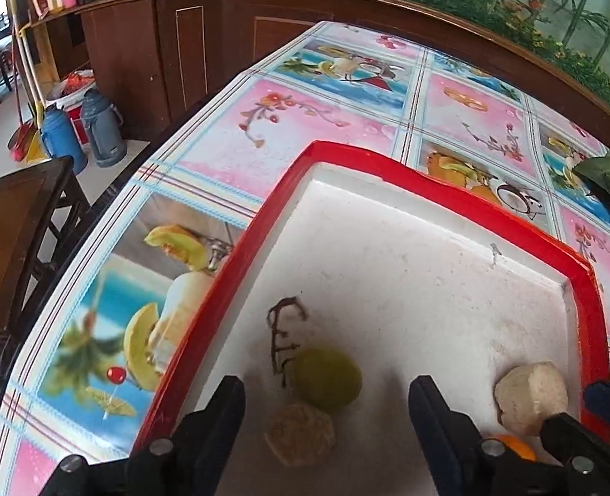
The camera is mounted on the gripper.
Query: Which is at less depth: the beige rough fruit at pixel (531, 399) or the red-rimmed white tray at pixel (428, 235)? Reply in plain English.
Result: The nearer one is the beige rough fruit.
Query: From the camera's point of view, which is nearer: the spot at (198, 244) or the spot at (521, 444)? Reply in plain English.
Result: The spot at (521, 444) sits closer.
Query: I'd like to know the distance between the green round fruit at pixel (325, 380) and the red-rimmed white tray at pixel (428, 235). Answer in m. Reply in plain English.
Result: Straight line: 0.111 metres.
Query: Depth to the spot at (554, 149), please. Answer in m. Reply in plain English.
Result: The camera is 0.290 metres from the spot at (554, 149).
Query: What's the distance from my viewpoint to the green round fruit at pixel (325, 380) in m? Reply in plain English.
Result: Looks like 0.113 metres.
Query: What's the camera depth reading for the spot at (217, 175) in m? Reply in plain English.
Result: I'd estimate 0.187 metres.
